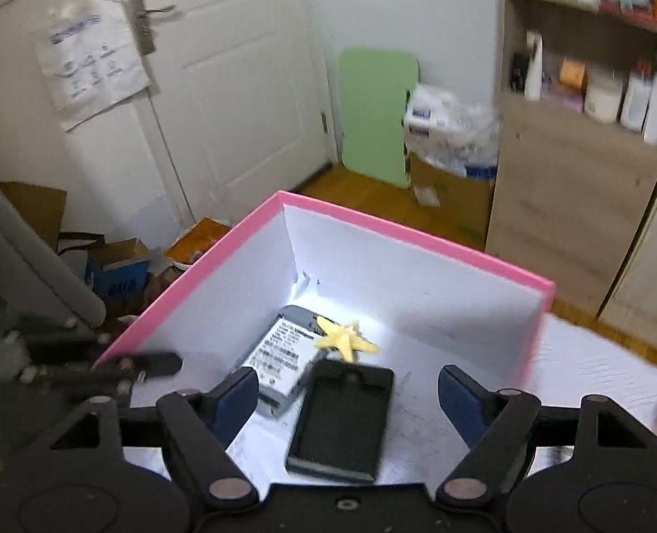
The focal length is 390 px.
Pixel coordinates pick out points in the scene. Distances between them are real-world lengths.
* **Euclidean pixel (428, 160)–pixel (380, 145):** 1.1 ft
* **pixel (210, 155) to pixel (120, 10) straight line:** 2.0 ft
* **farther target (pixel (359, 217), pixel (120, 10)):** pixel (120, 10)
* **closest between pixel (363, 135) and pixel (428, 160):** pixel (428, 160)
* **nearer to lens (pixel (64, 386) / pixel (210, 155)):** pixel (64, 386)
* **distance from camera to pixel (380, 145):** 5.3 ft
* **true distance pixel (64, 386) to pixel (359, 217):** 0.7 ft
